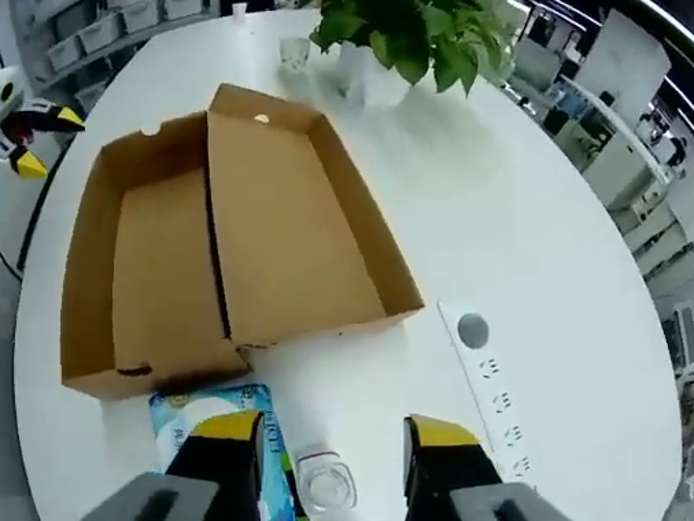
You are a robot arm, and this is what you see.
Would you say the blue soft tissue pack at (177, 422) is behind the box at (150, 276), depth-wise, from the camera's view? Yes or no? no
